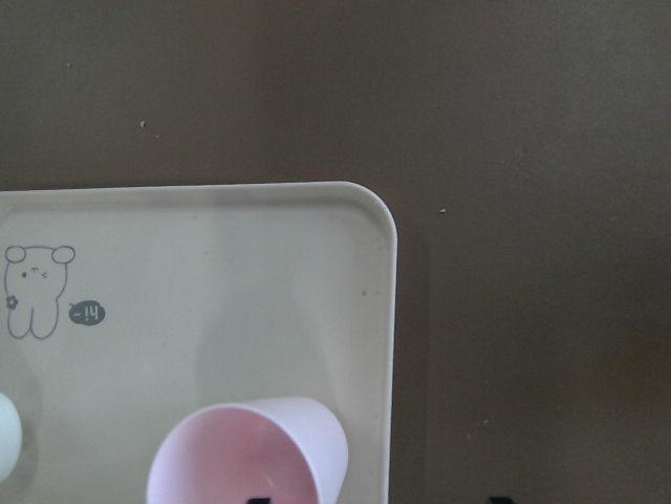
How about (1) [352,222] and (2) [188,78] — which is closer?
(1) [352,222]

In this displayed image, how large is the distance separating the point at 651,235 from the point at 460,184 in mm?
97

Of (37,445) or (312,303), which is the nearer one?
(312,303)

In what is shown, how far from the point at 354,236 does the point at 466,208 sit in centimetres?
6.3

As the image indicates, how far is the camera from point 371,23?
29.3cm

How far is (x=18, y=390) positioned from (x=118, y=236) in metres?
0.125

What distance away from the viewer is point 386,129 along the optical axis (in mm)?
282

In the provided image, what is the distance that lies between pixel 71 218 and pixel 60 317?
67mm

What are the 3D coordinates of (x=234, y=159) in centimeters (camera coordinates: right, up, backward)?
(-6.5, 5.8, -30.6)

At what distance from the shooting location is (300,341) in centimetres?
27.8

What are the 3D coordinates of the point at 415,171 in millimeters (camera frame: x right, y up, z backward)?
(45, 45, -275)

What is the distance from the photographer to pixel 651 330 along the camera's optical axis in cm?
23.5

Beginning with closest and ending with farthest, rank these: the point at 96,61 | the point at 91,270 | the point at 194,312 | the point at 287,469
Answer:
the point at 287,469 → the point at 194,312 → the point at 91,270 → the point at 96,61

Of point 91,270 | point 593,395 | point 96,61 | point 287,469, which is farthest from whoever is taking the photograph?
point 96,61

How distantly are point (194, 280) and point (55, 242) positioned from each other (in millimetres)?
112

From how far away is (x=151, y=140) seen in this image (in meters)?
0.323

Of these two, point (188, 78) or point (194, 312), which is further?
point (188, 78)

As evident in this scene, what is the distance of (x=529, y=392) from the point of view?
0.805 ft

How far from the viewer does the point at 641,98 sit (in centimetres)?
24.9

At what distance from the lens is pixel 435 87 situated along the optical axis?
0.278m

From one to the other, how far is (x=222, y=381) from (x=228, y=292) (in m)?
0.053

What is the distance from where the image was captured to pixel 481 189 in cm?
26.4

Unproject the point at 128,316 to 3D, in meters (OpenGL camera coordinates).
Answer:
(-0.133, -0.042, -0.309)
